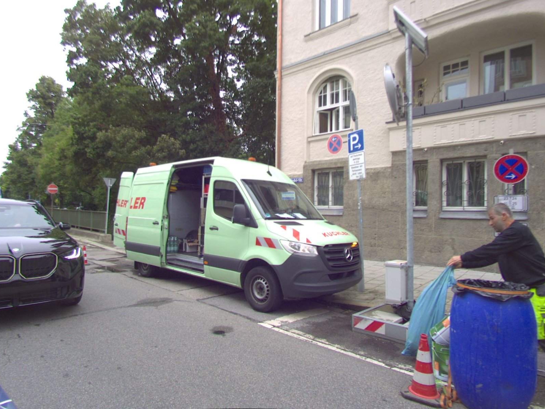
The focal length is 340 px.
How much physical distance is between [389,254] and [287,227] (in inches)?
229

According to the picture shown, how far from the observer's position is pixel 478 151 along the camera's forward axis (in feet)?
28.5

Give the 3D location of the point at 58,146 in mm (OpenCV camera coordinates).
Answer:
(-18578, -4911, 28137)

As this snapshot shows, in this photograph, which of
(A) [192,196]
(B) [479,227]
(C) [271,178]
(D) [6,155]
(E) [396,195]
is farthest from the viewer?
(D) [6,155]

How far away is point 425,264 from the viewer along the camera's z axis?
9324mm

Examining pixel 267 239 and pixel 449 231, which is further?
pixel 449 231

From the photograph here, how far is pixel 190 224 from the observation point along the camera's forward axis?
785cm

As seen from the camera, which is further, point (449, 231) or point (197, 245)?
point (449, 231)

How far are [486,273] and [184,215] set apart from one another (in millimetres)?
7105

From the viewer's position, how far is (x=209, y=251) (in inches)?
237

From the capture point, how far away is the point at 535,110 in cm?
790

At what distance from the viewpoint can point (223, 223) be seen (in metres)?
5.84

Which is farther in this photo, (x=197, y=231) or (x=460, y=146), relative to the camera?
(x=460, y=146)

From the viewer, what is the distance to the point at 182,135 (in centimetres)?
2136

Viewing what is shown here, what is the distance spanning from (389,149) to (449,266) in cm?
343

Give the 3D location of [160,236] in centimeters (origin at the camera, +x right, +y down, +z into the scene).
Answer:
(-235, 66, 697)

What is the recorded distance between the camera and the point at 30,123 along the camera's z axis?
48.3 meters

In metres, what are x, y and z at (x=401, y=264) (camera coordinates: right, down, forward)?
(3.47, 1.60, 9.52)

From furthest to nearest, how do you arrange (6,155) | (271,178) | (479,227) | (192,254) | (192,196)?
(6,155) > (479,227) > (192,196) > (192,254) > (271,178)

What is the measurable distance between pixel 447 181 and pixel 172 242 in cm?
715

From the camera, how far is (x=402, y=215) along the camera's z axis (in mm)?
9773

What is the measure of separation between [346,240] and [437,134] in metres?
5.49

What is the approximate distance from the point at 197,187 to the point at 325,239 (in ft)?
13.0
